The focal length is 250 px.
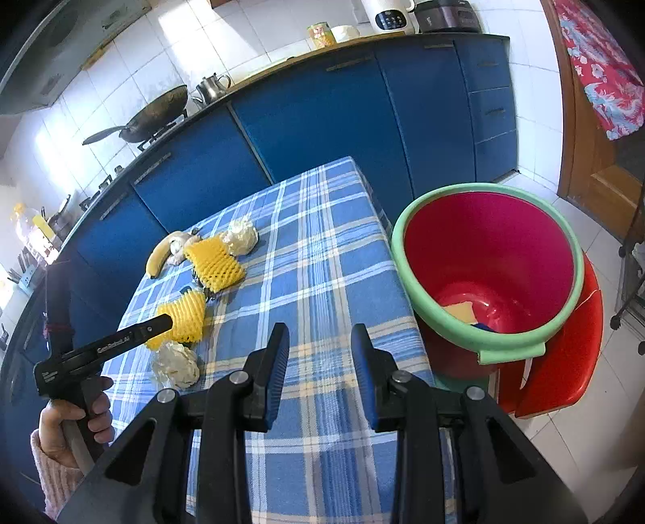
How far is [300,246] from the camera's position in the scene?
0.320m

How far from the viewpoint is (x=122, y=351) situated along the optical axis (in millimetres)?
152

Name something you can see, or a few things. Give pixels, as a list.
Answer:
- red stool (564,363)

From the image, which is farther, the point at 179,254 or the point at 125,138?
the point at 125,138

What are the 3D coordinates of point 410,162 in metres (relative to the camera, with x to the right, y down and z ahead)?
(0.332, -0.384, 0.812)

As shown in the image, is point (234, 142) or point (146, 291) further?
point (234, 142)

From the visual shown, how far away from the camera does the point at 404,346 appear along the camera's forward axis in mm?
179

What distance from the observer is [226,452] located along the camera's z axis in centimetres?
4.7

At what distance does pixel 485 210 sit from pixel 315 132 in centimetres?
54.1

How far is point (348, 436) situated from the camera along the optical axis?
146mm

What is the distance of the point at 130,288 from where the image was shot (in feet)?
2.461

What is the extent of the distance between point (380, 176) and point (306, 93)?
1.268 ft

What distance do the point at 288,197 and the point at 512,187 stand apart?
1.234ft

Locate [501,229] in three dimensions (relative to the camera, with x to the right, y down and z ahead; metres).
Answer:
(0.282, -0.059, 0.308)

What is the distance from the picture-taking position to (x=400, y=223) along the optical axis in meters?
0.282

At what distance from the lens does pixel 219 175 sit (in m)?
0.654

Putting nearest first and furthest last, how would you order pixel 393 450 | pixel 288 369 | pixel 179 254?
1. pixel 393 450
2. pixel 288 369
3. pixel 179 254

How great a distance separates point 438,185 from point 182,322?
101.1 centimetres
